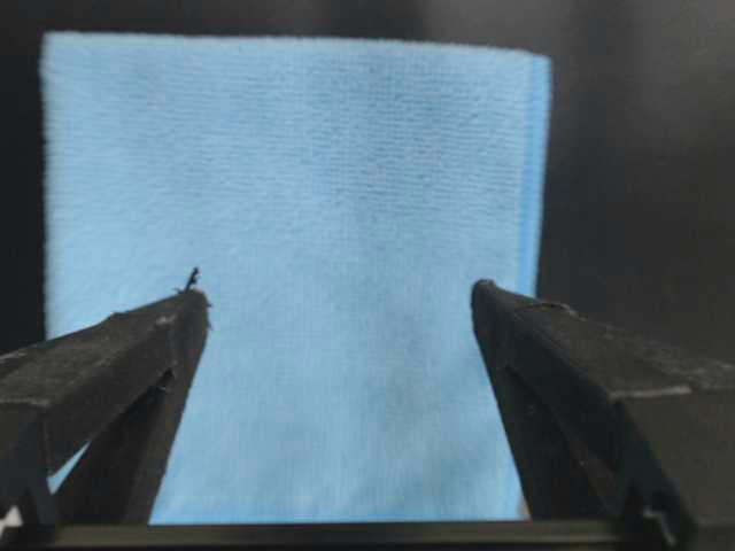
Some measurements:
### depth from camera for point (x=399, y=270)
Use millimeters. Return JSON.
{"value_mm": 223}

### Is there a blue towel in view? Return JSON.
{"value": true}

